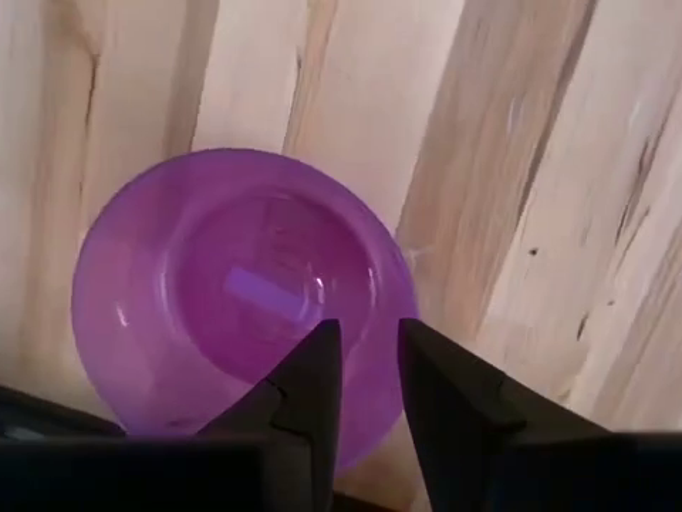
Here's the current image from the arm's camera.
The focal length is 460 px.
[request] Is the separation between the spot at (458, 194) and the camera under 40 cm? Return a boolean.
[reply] True
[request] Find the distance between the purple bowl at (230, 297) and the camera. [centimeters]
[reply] 20.0 cm.
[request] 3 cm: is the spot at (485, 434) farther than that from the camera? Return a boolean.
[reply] True
